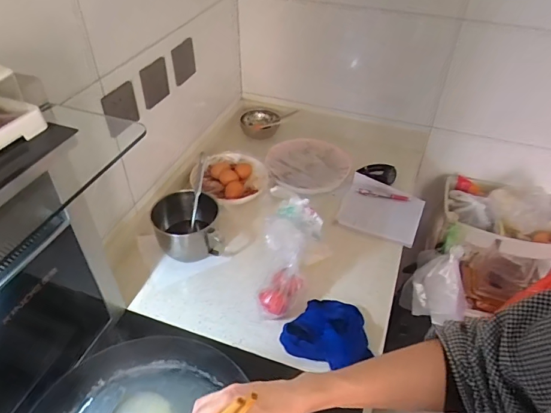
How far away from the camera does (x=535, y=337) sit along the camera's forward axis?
1.313 feet

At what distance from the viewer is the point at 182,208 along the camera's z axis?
3.194 feet

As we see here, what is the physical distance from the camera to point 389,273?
3.019ft

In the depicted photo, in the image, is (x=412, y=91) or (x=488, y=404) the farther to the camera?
(x=412, y=91)

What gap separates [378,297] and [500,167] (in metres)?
0.677

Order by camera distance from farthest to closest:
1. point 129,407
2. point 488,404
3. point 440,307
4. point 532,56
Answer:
1. point 440,307
2. point 532,56
3. point 129,407
4. point 488,404

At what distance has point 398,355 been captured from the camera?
488 mm

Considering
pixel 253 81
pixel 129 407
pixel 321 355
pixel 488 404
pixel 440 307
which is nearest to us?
pixel 488 404

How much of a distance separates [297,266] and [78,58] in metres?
0.530

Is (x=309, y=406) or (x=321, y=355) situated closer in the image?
(x=309, y=406)

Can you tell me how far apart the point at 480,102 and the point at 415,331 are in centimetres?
69.8

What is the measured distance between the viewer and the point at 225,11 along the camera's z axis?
1206mm

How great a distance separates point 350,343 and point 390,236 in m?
0.323

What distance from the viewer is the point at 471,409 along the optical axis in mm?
453

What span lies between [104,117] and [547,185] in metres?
1.212

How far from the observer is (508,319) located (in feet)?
1.344

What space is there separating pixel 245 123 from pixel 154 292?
0.629 metres

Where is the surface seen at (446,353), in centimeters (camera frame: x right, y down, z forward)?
(18.7, 16.1, 46.5)

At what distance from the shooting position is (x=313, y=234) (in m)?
0.870

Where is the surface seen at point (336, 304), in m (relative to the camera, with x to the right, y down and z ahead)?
(0.121, 0.195, 0.848)

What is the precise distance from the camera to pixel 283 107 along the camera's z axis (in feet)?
4.293

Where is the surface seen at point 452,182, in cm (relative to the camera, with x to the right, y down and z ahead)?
(53.7, -7.4, 128.9)

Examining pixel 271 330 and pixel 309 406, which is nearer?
pixel 309 406
